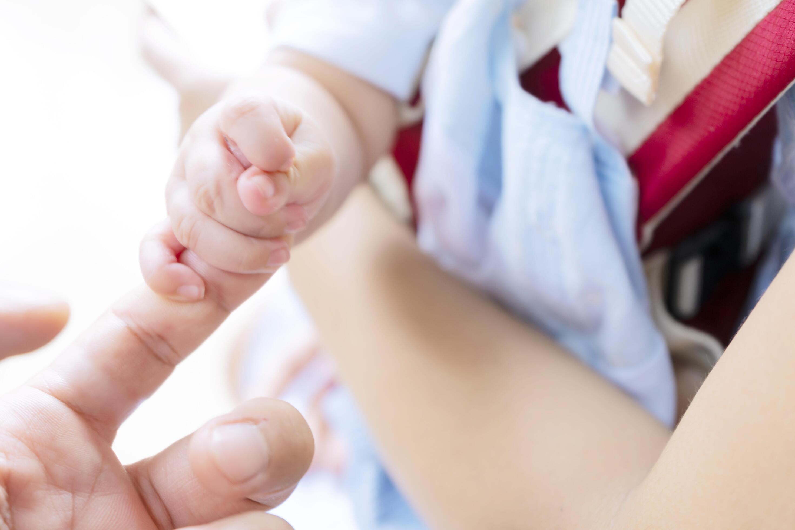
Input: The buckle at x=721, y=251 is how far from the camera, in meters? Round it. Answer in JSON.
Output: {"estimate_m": 0.33}
